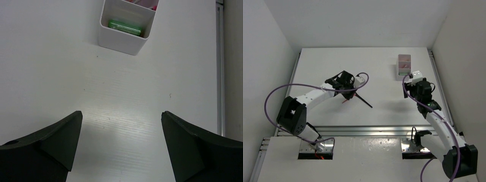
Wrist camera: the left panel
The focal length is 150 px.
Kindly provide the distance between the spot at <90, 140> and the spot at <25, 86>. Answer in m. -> Approx. 0.160 metres.
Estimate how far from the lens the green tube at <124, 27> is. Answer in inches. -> Approx. 12.0 inches.
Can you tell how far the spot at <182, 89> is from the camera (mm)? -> Approx. 349 millimetres.
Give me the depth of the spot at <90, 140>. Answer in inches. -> Approx. 11.1 inches.
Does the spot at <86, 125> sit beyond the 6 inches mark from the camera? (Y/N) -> Y.
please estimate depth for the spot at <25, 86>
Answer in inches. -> Approx. 10.9 inches.
